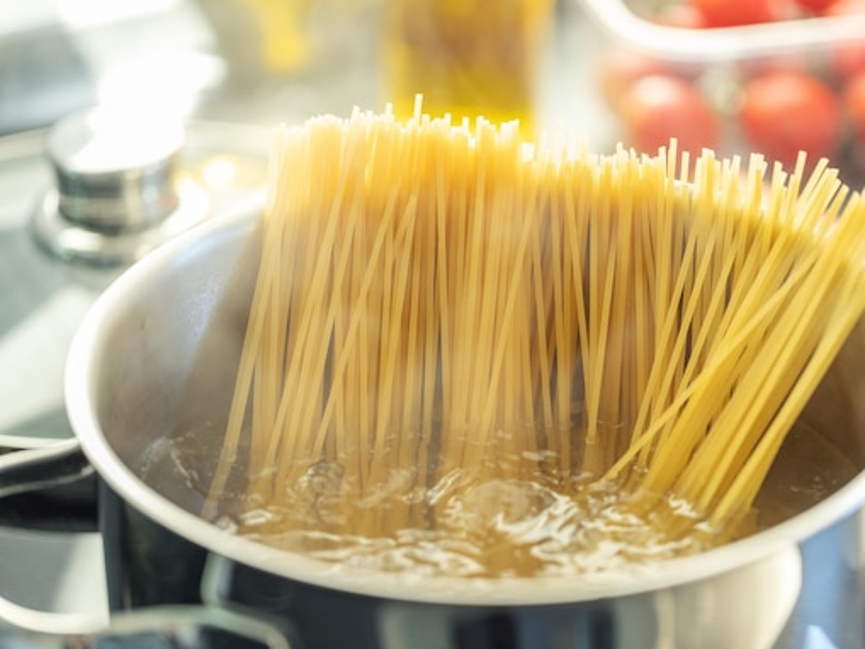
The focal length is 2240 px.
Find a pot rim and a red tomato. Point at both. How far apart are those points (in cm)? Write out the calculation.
Pot rim: pixel (480, 586), depth: about 52.2 cm
Red tomato: pixel (791, 116), depth: about 100.2 cm
Offset in the image plane: about 20.5 cm
Depth offset = 100.2 - 52.2 = 48.0 cm
Straight-line distance = sqrt(offset in the image plane^2 + depth offset^2) = sqrt(20.5^2 + 48.0^2) = 52.2 cm
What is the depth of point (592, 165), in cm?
65.2
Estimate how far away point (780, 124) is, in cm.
100.5
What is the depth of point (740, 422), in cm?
62.2
